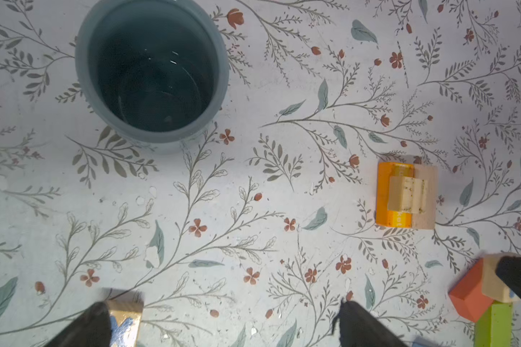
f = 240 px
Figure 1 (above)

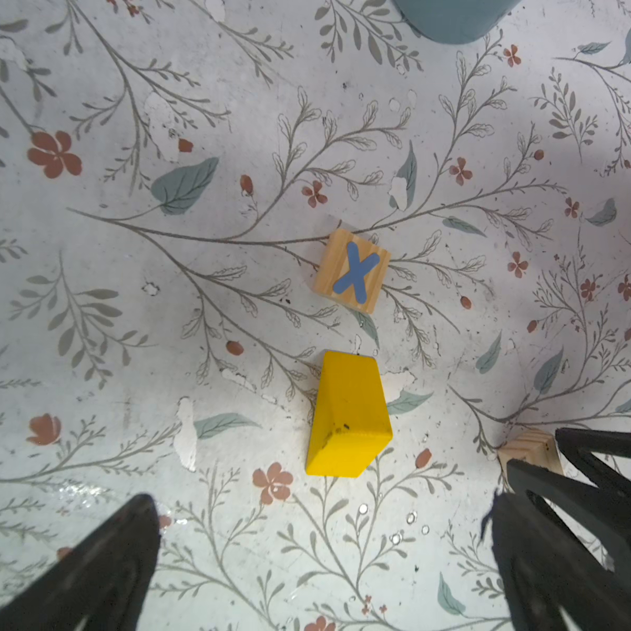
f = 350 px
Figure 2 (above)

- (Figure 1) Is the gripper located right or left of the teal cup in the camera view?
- right
